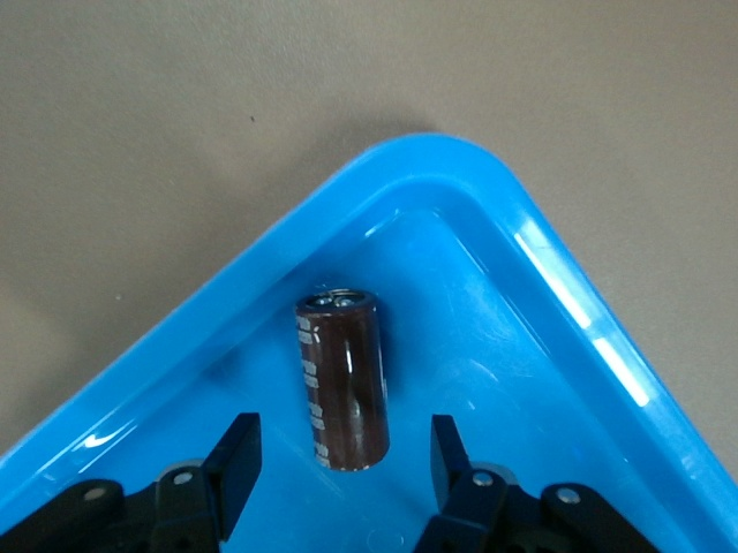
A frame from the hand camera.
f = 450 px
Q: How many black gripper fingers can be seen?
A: There are two black gripper fingers.
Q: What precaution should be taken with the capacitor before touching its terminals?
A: Make sure it's discharged.
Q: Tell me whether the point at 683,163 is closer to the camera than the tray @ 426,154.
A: No
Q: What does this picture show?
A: A brown cylindrical capacitor lies in a blue plastic tray on a beige surface, with two black gripper fingers at the bottom edge.
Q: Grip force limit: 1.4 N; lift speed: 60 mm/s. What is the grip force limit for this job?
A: The grip force limit is 1.4 N.
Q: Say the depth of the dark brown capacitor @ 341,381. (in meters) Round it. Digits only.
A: 0.15
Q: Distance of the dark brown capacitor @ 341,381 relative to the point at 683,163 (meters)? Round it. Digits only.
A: 0.15
